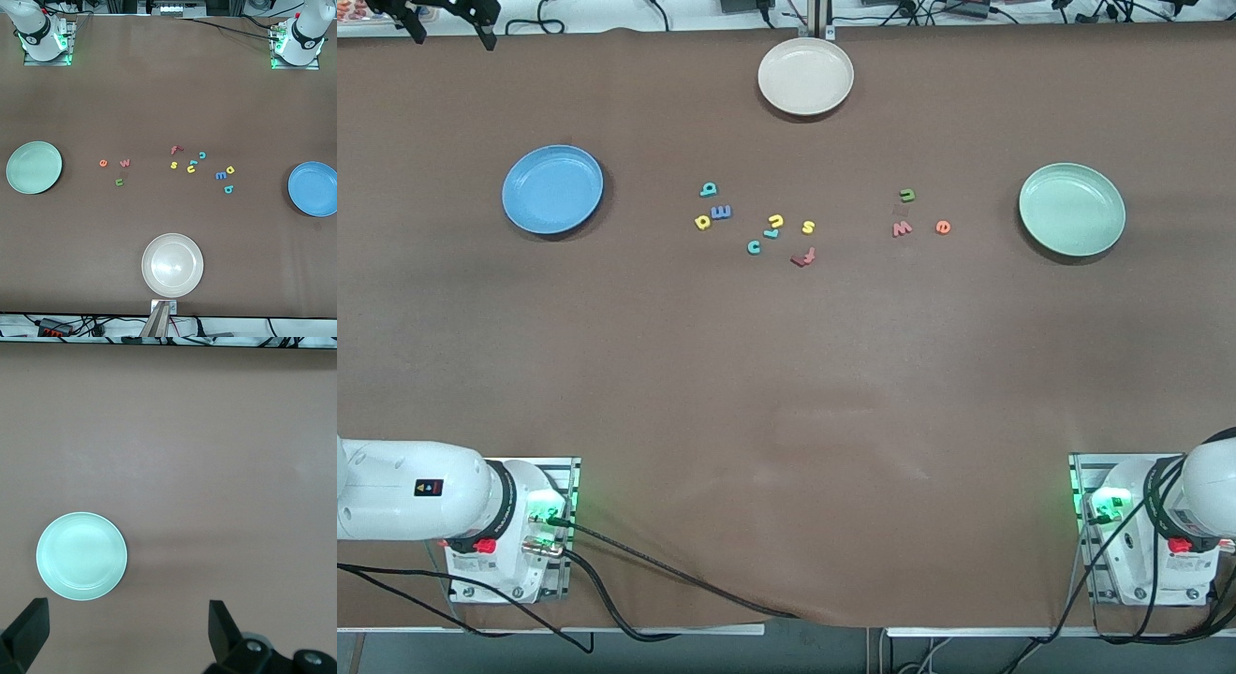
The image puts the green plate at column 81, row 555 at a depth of 60.4cm.
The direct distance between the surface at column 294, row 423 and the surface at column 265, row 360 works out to 16.1cm.
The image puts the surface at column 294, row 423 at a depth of 66.0cm.
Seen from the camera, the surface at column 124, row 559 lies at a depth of 60.0cm.
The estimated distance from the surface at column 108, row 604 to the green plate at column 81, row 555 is 13.0cm.
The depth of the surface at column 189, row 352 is 62.2cm.
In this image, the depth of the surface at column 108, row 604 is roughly 62.0cm.
